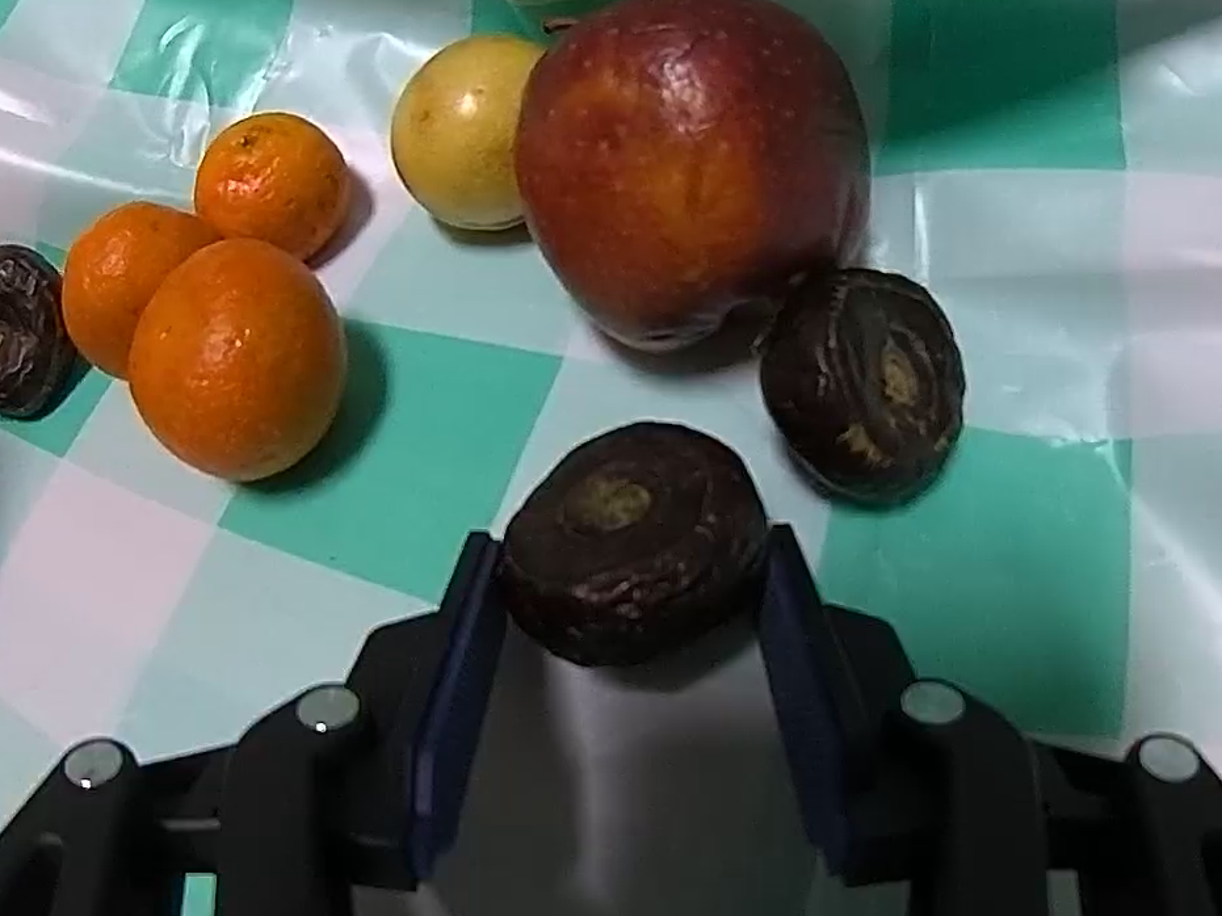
[request] Tell me how wide the fruit at pixel <691, 158> is.
a. 5.9cm
b. 8.6cm
c. 4.1cm
d. 12.4cm
[reply] a.
[request] What's the 3D distance the fruit at pixel <691, 158> to the orange at pixel <129, 247>?
a. 34.9cm
b. 20.4cm
c. 11.9cm
d. 7.0cm
[reply] c.
